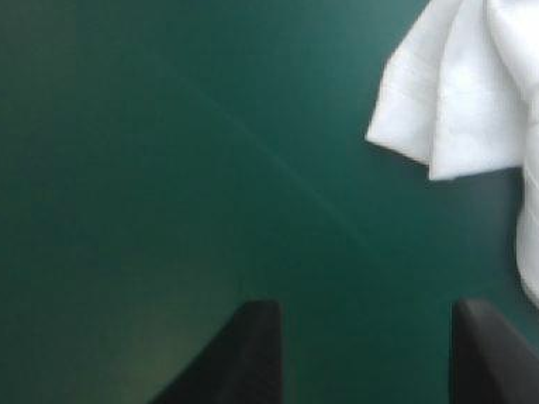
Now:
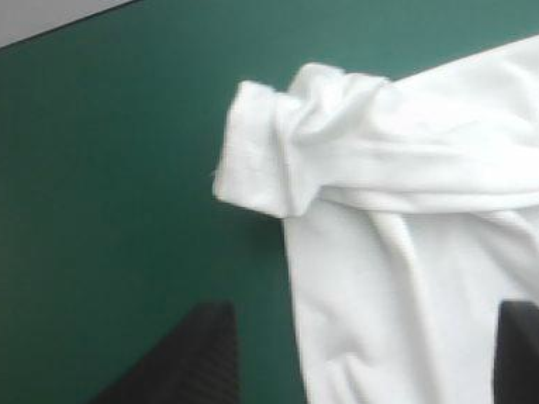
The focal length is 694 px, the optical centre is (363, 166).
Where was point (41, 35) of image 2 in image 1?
out of view
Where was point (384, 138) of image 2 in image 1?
out of view
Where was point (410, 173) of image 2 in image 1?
out of view
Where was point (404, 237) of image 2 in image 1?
out of view
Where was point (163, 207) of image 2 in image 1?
out of view
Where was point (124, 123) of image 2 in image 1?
out of view
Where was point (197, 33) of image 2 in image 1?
out of view
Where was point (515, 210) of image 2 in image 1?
out of view
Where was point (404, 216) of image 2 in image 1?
out of view
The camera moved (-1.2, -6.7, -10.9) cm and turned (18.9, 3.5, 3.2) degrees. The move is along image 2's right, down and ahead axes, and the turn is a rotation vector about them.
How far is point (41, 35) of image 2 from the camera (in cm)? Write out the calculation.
Match in image 1: out of view, so can't triangulate
Depth by eye ≈ 38.7 cm
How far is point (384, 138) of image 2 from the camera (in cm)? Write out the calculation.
Match in image 1: out of view, so can't triangulate
Depth by eye ≈ 33.2 cm
